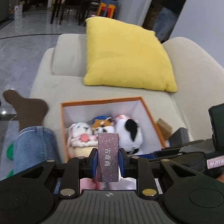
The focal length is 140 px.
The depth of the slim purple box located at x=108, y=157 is 5.1 in.
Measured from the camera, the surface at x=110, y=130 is 13.0 in away.
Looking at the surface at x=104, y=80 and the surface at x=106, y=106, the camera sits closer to the surface at x=106, y=106.
